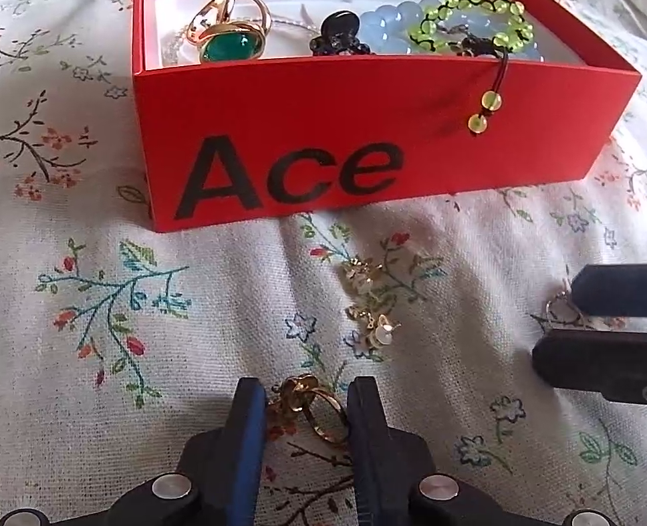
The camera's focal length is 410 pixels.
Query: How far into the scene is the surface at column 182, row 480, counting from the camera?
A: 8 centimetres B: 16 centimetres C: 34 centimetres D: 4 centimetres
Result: A
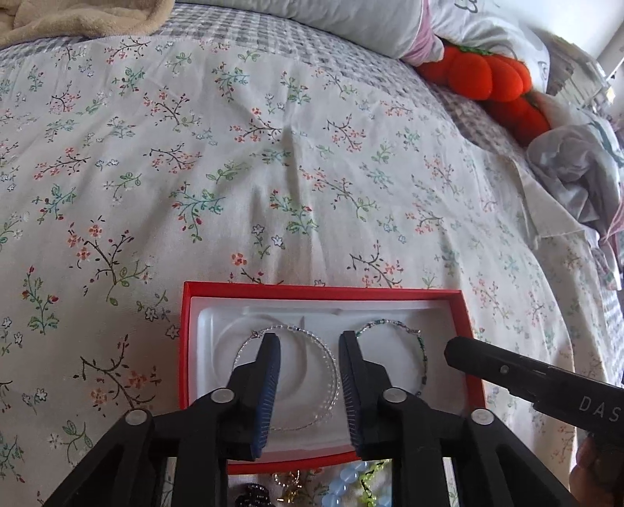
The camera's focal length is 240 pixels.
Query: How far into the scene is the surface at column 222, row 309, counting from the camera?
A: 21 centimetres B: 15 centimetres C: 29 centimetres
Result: B
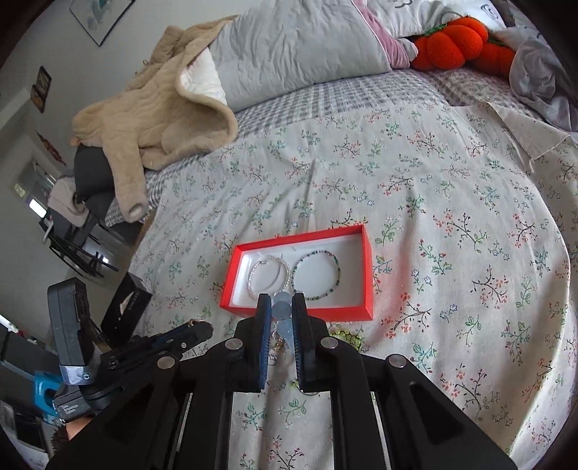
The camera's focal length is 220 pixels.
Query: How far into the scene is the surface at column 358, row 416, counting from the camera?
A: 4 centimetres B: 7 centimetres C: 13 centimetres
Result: A
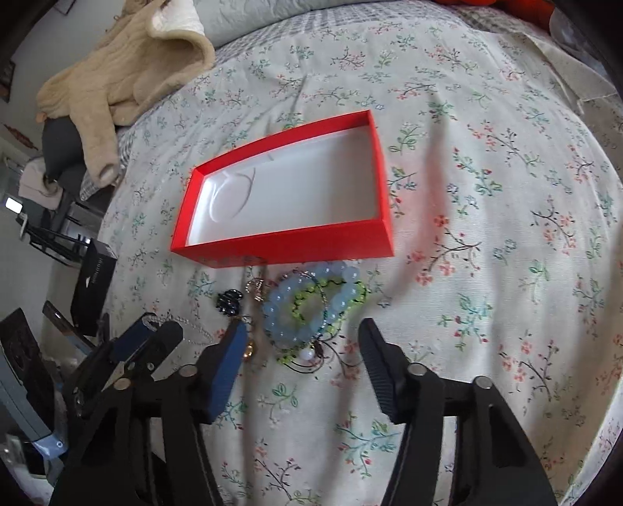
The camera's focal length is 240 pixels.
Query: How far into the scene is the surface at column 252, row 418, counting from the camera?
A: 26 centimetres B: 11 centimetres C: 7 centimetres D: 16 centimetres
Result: D
